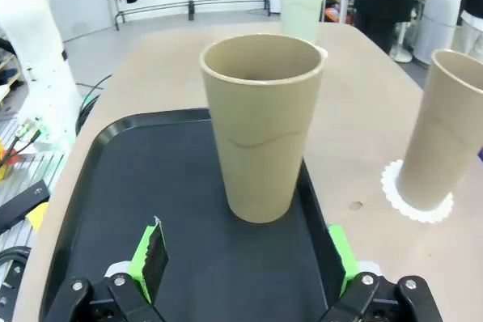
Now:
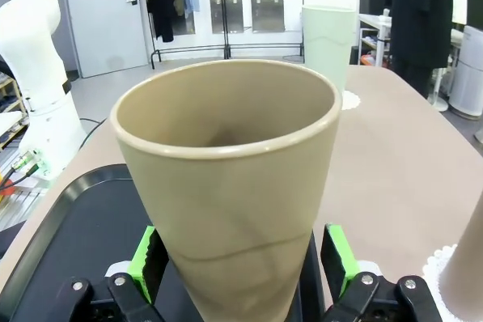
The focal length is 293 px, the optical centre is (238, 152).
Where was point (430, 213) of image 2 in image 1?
[387, 139]
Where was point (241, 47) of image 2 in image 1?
[205, 3]
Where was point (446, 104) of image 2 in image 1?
[409, 56]
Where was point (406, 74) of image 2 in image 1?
[370, 28]
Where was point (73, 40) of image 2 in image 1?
hidden
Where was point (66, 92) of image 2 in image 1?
[64, 60]
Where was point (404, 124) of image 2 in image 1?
[366, 74]
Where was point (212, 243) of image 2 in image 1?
[266, 135]
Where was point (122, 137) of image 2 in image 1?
[223, 80]
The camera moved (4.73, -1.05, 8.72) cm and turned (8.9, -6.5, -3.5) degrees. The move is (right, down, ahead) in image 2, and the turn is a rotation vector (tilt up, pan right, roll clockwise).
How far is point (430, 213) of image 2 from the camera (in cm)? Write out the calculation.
Same point in image 1: (387, 139)
Lens distortion: too large to triangulate
Depth ≈ 24.7 cm
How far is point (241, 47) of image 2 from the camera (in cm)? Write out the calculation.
Same point in image 1: (205, 3)
Lens distortion: too large to triangulate
Depth ≈ 375.6 cm
